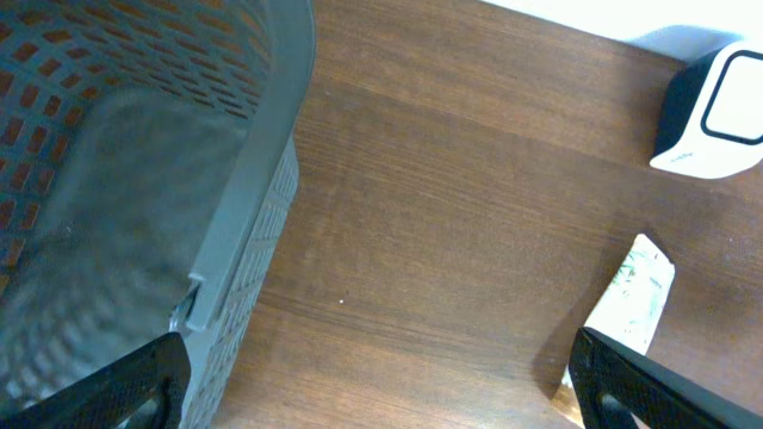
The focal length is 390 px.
Please find the distance between the grey basket seen at x=155, y=85 and the gripper's fingertips. Round it.
0.42 meters.

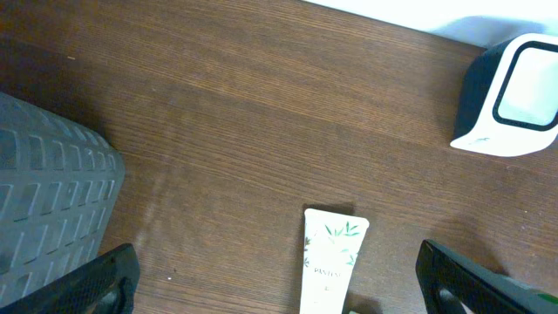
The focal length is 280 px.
Please find the distance between the tube seen at x=334, y=230 and the gripper's fingertips. Round it.
0.25 meters.

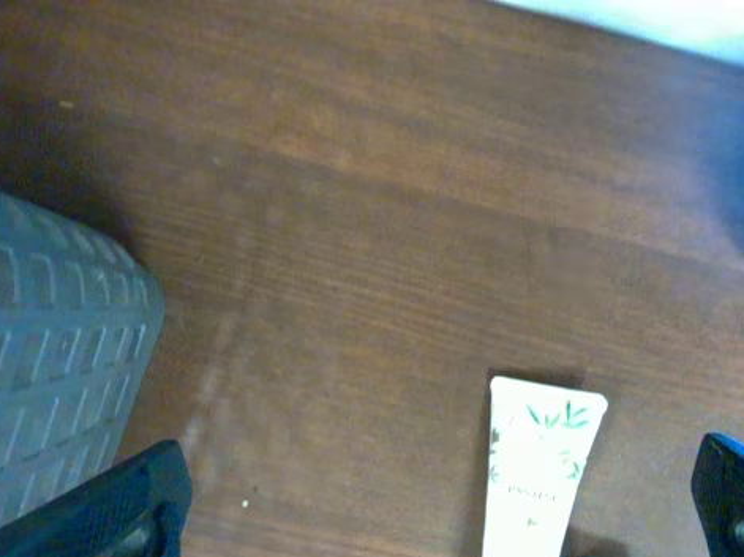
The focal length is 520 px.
Please find the distance between the tube seen at x=544, y=417 and the gripper's fingertips. Round it.
0.25 meters.

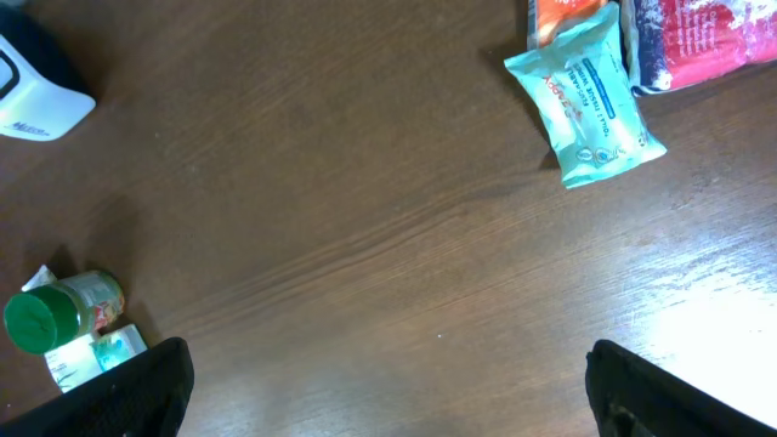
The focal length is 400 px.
Please find the distance between the green-lidded jar seen at x=66, y=308 and the gripper's fingertips. Round it.
0.44 meters.

